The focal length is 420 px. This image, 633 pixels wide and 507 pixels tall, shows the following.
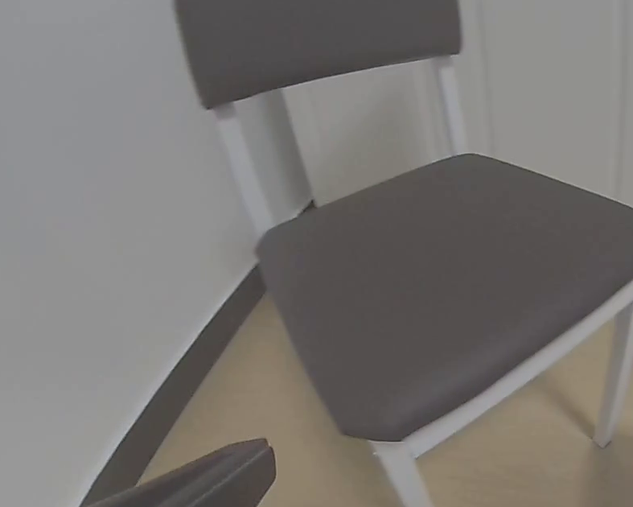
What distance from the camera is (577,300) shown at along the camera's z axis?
0.298 metres

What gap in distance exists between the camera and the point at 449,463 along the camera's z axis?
2.102 ft

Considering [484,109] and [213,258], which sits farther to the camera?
[213,258]

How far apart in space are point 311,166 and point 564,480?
33.49 inches

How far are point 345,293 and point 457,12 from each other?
0.448 metres

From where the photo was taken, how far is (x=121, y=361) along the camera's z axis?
837 mm

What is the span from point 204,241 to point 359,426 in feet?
2.767

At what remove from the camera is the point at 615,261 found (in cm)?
31.3

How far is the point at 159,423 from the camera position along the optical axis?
89.2 cm

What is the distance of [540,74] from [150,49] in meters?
0.818

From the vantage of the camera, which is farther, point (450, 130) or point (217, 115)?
point (450, 130)

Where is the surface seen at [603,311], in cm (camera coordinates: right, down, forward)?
(28.7, 6.3, 35.4)

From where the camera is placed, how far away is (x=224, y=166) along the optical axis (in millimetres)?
1110

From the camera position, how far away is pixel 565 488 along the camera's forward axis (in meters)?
0.520

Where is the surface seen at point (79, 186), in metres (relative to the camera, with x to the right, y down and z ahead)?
(-0.443, -0.117, 0.760)

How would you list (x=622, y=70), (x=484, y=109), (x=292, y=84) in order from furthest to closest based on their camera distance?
(x=484, y=109) > (x=622, y=70) > (x=292, y=84)

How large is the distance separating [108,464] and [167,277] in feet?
1.314

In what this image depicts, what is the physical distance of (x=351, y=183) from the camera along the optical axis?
1001 millimetres

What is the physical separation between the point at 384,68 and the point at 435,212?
1.538 ft

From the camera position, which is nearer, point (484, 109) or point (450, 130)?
point (450, 130)

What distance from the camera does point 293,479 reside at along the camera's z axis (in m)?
0.722

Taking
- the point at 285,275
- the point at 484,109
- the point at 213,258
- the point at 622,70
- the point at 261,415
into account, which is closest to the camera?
the point at 285,275

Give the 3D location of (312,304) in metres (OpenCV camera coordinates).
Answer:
(-0.005, 0.048, 0.403)
